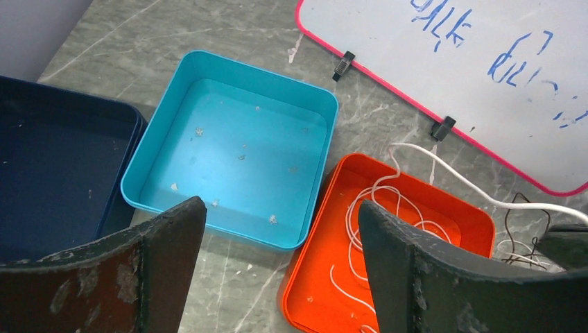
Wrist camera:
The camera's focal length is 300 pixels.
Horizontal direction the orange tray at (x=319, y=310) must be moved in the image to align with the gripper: left.
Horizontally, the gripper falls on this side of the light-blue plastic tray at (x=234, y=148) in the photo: right
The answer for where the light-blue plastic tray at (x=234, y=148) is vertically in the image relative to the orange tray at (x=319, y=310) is up.
